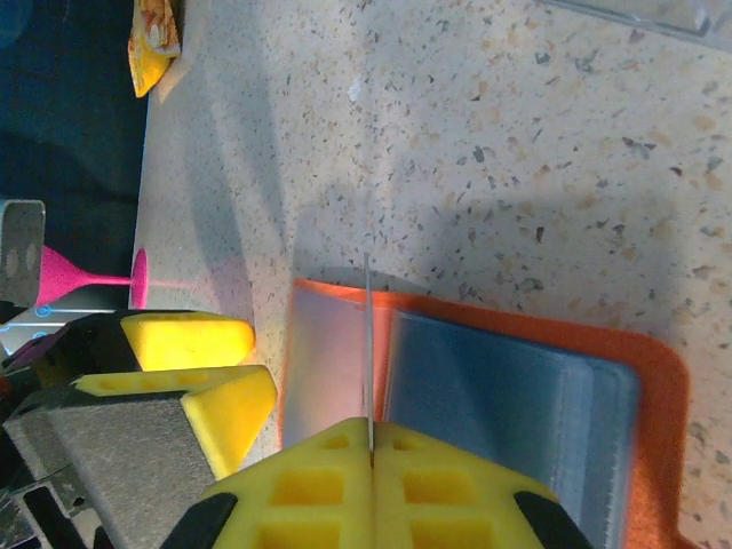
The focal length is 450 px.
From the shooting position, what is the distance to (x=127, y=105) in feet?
1.881

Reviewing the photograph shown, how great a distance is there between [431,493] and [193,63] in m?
0.400

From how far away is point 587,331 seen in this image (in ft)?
0.304

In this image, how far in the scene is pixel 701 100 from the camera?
0.258 ft

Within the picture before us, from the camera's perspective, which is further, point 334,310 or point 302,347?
point 302,347

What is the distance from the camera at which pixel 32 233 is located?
0.569 ft

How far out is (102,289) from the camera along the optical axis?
1.935ft

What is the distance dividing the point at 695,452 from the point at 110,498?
14.7 centimetres

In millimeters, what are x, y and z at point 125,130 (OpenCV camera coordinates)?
(-315, -192, 576)

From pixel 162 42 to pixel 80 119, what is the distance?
8.82 inches

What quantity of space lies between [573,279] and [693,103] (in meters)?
0.038

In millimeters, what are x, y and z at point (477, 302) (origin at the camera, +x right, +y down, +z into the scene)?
(29, 6, 117)

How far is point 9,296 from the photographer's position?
15.8cm

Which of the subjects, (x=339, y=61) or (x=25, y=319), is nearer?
(x=339, y=61)

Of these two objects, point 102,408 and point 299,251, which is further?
point 299,251

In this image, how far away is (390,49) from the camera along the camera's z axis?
153mm

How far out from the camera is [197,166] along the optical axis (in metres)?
0.339

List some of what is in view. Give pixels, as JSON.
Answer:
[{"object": "credit card", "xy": [367, 333]}]
